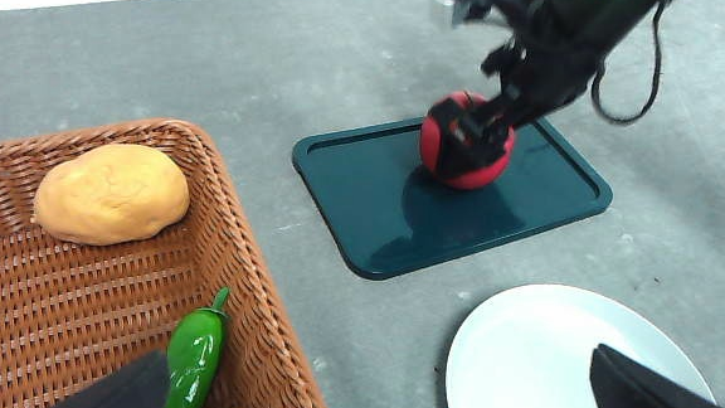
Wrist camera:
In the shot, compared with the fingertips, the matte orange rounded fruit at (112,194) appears higher.
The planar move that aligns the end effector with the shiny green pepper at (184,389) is 110 mm left and 124 mm down.
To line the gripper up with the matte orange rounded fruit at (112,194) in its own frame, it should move 173 mm left and 38 mm down.
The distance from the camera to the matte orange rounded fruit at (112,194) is 366 mm.
